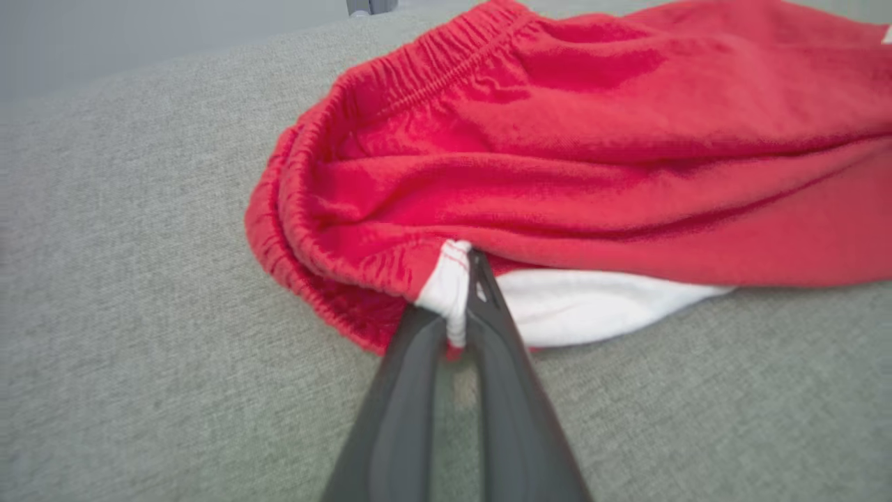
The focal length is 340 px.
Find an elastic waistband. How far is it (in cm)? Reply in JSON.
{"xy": [401, 77], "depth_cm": 11.2}
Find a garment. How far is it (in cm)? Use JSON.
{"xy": [651, 145], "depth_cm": 10.6}
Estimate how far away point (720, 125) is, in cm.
10.7
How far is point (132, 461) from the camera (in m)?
0.09
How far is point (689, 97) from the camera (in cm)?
11.3
